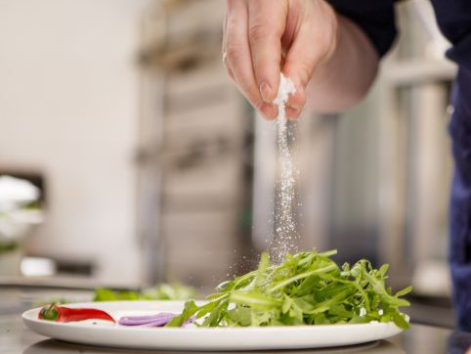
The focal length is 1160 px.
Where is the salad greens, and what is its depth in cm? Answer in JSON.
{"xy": [301, 295], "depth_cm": 81.5}
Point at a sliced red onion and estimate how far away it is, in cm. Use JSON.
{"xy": [148, 320], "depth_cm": 80.8}
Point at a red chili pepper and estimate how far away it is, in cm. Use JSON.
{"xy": [72, 314], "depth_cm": 82.4}
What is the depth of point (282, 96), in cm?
89.1
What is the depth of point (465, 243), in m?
1.150
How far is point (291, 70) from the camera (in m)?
0.921
